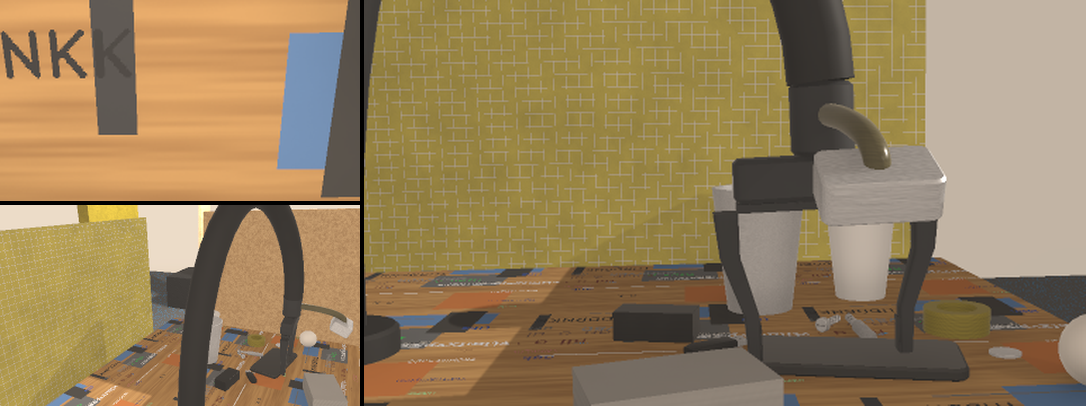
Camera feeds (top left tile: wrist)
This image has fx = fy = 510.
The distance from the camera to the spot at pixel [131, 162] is 0.142 metres.
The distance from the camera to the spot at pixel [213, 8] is 0.125 metres.
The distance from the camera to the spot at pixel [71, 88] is 0.132 metres.
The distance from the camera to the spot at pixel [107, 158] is 0.141 metres.
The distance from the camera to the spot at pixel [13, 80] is 0.130 metres.
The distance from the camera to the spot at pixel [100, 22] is 0.125 metres.
